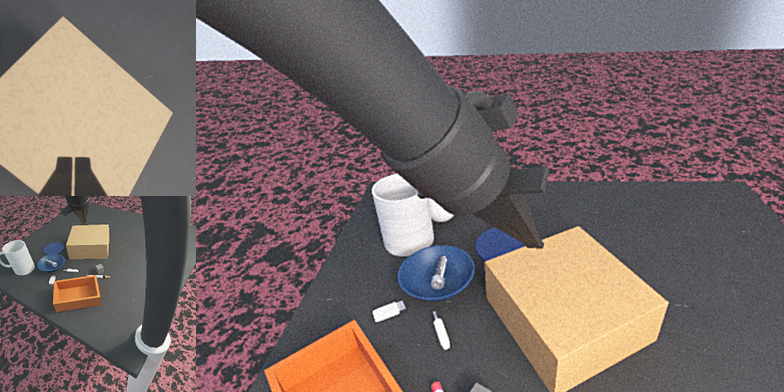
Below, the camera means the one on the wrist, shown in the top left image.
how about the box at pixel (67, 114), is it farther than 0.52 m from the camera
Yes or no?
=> no
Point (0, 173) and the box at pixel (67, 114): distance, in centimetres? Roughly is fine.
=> 10 cm
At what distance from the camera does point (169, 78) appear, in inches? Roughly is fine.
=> 15 in
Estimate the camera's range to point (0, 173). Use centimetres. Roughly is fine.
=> 24 cm
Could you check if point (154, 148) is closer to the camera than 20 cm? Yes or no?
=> no
